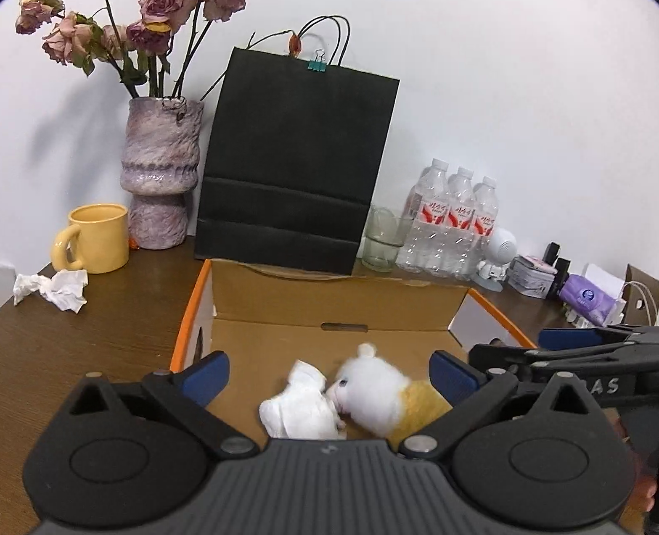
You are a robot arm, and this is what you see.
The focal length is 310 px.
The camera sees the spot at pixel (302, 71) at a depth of 0.392 metres.
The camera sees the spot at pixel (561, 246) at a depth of 0.716 metres.
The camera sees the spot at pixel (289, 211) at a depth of 0.462 metres.
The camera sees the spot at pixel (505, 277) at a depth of 0.727 metres.
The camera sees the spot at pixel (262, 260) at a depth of 0.483 metres.
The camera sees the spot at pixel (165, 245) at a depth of 0.462 metres.
